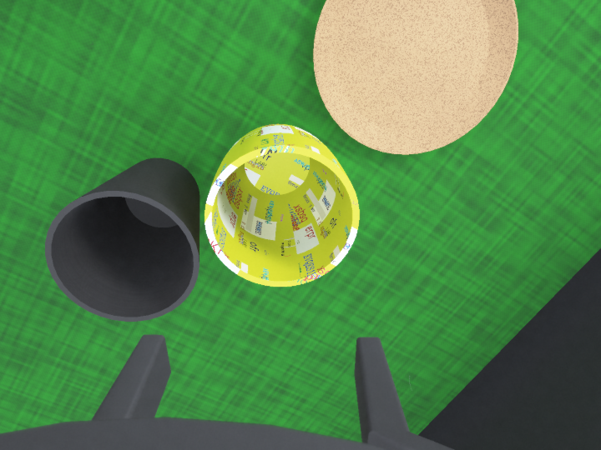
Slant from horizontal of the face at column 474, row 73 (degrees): 0 degrees
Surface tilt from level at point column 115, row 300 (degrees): 83 degrees
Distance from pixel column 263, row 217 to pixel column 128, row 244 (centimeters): 9.0 centimeters
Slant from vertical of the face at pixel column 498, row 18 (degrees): 65 degrees
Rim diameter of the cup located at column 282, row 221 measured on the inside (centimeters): 7.1 centimeters
